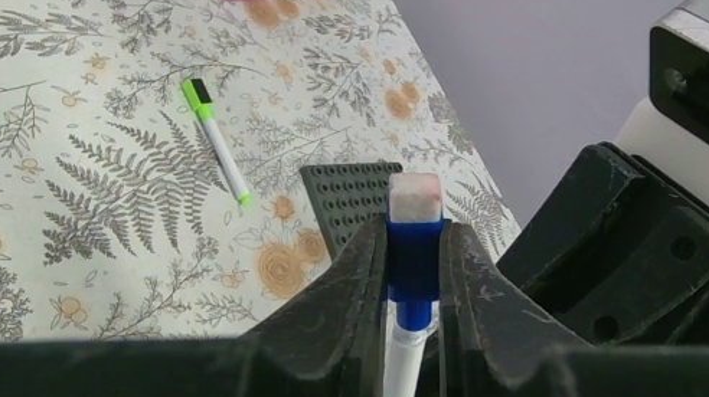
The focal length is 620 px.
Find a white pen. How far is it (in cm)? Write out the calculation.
Position in the image: (195, 87)
Endpoints: (190, 80), (246, 203)
Size in the image = √((246 - 190)² + (203 - 80)²) = 135 px
Real size ≈ 10.5 cm
Depth = focal length · real size / size in the image = 620 · 10.5 / 135 = 48.2 cm
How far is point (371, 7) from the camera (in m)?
0.755
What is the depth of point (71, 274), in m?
0.358
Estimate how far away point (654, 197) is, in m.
0.201
